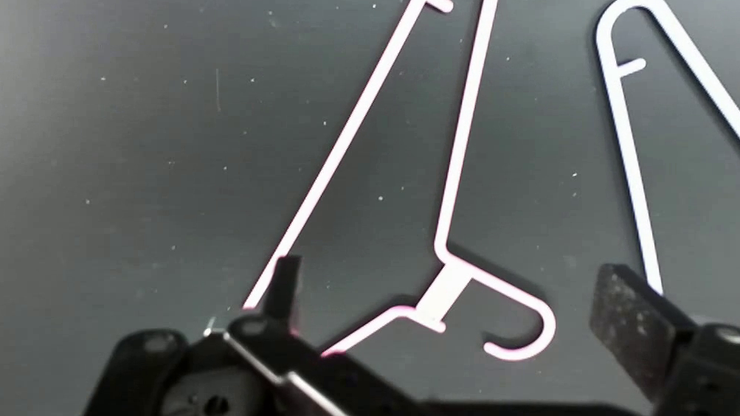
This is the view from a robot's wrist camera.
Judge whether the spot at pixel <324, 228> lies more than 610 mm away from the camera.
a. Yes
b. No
b
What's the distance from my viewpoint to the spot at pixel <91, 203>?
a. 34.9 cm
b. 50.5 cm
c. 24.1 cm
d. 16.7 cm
a
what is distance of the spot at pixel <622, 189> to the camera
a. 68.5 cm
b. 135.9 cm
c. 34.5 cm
c
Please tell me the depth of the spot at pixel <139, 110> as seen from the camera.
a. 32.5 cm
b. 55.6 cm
a
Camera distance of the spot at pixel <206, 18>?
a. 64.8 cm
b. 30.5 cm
b
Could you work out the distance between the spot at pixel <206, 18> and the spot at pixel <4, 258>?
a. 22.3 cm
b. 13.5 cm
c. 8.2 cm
a
